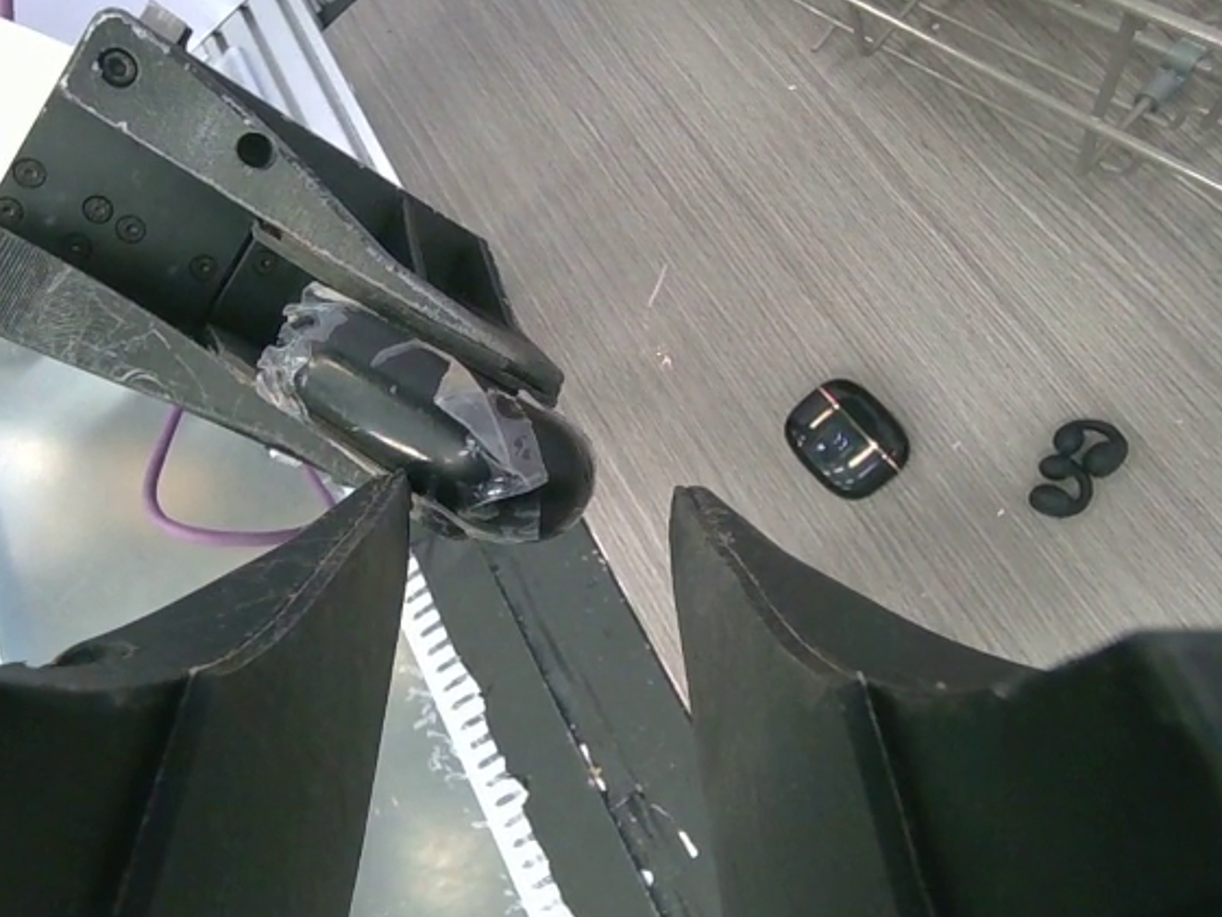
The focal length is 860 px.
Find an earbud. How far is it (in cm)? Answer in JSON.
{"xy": [1051, 499], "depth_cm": 35.4}
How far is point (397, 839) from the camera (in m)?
0.469
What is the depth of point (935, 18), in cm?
41.7
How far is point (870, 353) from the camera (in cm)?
40.6
